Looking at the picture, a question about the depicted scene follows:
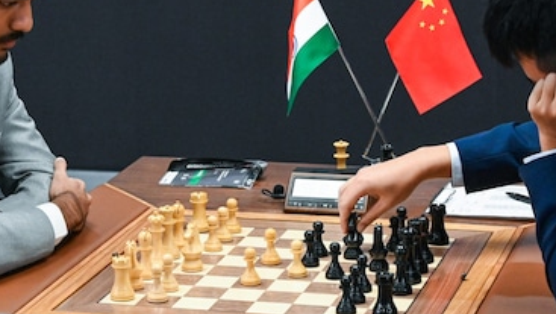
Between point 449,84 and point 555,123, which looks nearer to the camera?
point 555,123

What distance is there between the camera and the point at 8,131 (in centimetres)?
319

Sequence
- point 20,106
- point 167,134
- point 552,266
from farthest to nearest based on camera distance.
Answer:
point 167,134, point 20,106, point 552,266

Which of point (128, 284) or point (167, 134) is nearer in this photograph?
point (128, 284)

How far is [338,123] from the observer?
5772 mm

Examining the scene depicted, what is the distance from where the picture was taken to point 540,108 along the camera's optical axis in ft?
7.58

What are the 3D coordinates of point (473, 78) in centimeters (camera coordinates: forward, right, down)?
(338, 48, -19)

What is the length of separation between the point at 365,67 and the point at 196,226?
9.59 feet

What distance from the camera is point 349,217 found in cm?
278

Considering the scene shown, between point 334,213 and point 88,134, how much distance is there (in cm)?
312

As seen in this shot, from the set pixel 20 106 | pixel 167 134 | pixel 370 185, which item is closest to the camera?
pixel 370 185

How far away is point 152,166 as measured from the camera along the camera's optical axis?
349 centimetres

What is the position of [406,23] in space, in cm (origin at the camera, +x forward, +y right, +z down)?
(345, 32, -33)

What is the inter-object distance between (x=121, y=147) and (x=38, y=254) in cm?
337

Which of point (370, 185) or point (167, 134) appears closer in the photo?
point (370, 185)

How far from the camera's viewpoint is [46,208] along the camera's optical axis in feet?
9.01

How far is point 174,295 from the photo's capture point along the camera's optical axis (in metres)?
2.51

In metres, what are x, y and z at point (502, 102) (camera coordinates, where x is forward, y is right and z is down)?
(5.57, 0.90, -0.22)

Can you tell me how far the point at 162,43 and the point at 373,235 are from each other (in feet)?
10.6

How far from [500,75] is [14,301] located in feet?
11.2

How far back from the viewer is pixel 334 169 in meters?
3.24

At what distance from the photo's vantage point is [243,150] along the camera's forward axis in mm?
5893

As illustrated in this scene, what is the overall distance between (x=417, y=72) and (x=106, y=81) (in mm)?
2726
